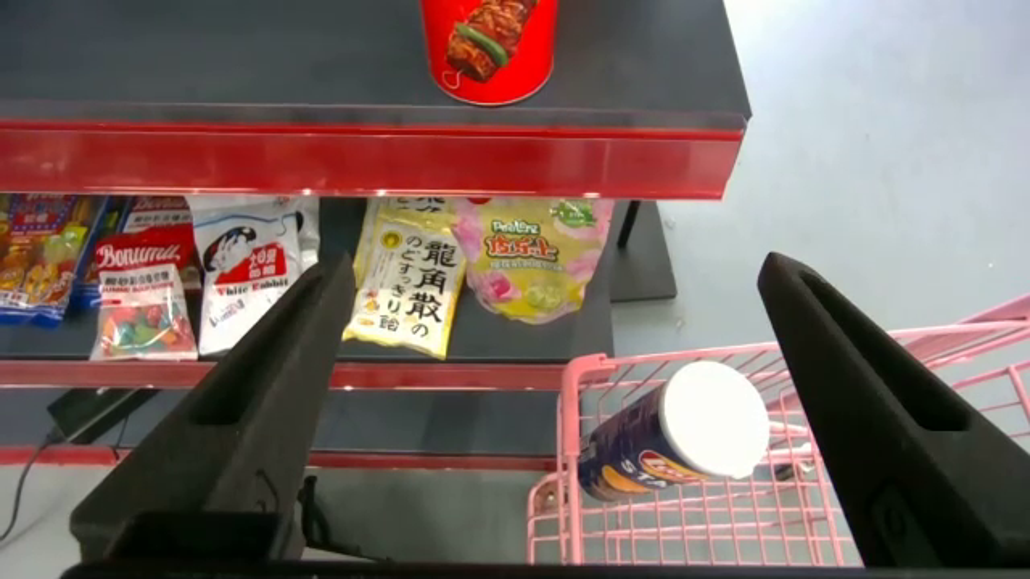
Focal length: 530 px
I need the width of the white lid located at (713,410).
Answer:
Something like 6.5 centimetres.
